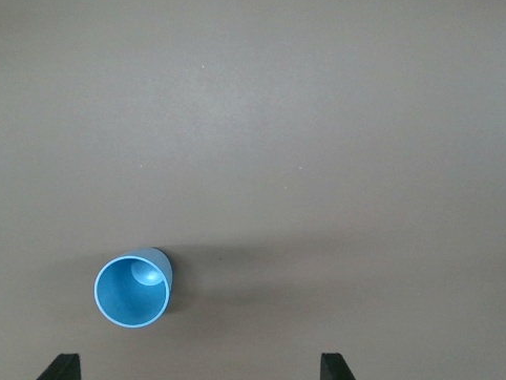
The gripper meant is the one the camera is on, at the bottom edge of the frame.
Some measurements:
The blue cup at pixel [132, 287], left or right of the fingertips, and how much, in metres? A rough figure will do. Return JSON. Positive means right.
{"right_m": -0.11}

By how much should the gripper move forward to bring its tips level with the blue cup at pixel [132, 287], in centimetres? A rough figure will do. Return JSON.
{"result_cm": 34}

